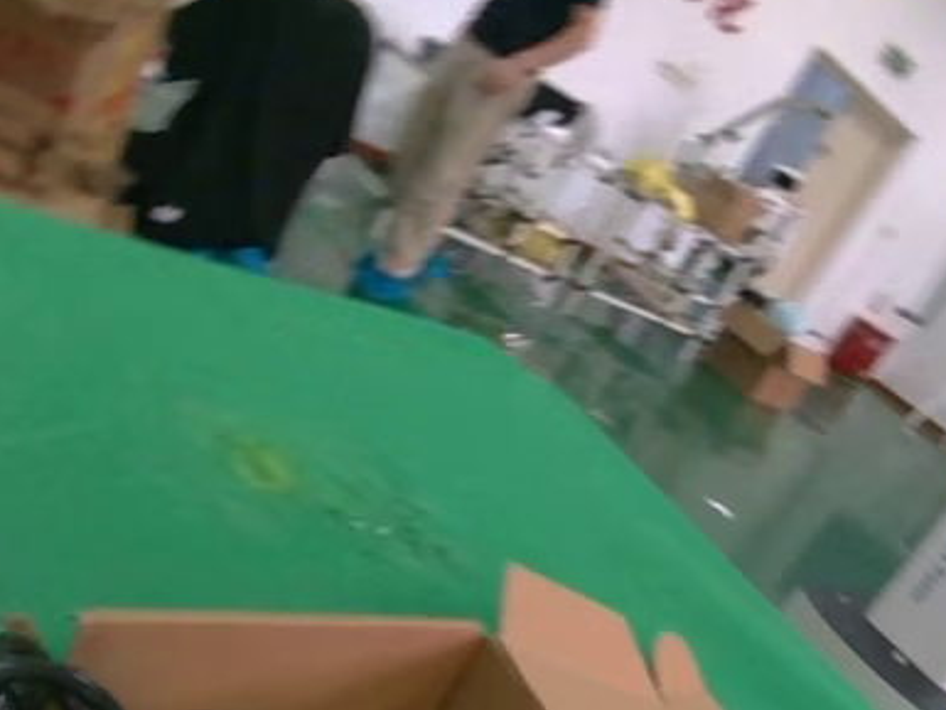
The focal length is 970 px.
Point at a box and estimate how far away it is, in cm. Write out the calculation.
Pixel: (772, 369)
Edge pixels: (723, 333), (806, 390)
Span in pixels = sqrt((806 - 723)**2 + (390 - 333)**2) = 101 px
True span ~ 59.6 cm
Depth = focal length * true span / span in pixels = 970 * 59.6 / 101 = 572.4 cm
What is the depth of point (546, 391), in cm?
94.0
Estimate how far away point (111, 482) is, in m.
0.464
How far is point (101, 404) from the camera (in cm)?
51.5
